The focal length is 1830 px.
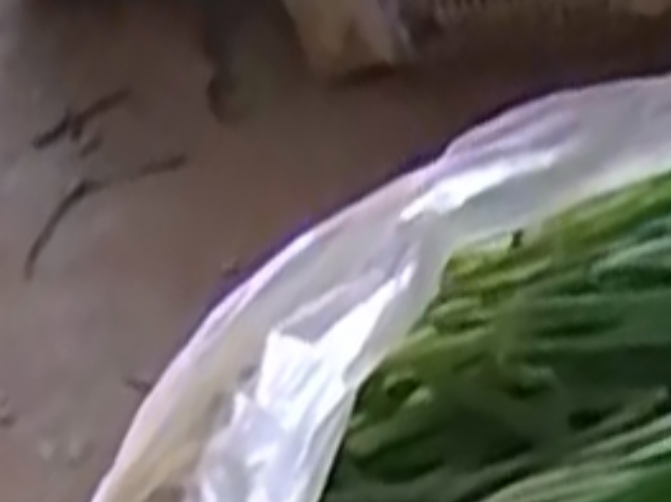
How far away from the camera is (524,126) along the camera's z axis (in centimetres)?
63.4

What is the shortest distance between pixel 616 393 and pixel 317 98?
926 mm

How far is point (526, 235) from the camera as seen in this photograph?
0.67m

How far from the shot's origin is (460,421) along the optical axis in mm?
599

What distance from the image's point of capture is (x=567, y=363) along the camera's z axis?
591mm

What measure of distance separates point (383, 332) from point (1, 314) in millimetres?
771

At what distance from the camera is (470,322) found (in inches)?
24.60

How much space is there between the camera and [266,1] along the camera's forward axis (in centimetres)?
146.3

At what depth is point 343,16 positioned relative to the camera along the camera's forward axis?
141.1 centimetres

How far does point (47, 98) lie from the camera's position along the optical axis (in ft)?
5.17

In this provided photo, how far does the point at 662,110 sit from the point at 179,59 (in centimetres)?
97.3

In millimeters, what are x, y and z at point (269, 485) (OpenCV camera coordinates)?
(-18, 66, 520)

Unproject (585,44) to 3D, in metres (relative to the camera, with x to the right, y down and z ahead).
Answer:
(0.195, -0.162, 1.420)

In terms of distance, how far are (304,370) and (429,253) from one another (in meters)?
0.07

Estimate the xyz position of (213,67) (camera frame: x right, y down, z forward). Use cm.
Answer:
(-10.2, -15.5, 156.2)

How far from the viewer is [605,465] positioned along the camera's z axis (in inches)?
21.90

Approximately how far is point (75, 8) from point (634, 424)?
3.711 ft

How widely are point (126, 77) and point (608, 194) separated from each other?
1.02 metres
